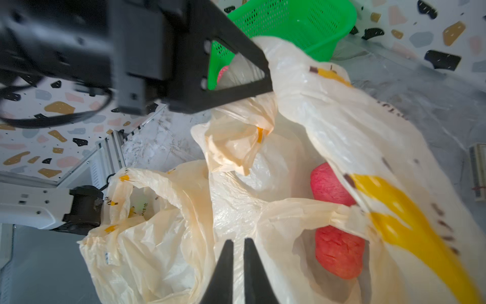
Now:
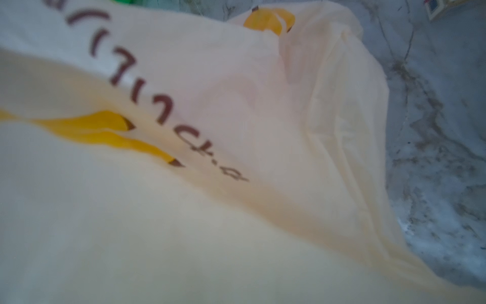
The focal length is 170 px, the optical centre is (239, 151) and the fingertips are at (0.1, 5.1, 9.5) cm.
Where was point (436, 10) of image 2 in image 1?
[478, 198]
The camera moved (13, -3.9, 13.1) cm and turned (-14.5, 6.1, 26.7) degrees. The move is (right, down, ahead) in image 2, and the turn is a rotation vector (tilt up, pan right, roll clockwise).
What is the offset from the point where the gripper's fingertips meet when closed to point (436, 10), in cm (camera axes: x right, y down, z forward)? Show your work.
Same point in image 1: (478, 198)
Lens distortion: small, but non-square pixels can throw off triangulation
Estimated depth ~ 15.9 cm
Right of the camera ~ 18.5 cm
Down from the camera ~ -12.3 cm
Offset = (right, down, depth) - fingertips = (18.5, -12.3, 15.9) - (0.1, 5.1, 9.5) = (18.4, -17.4, 6.4) cm
Between the fingers? no
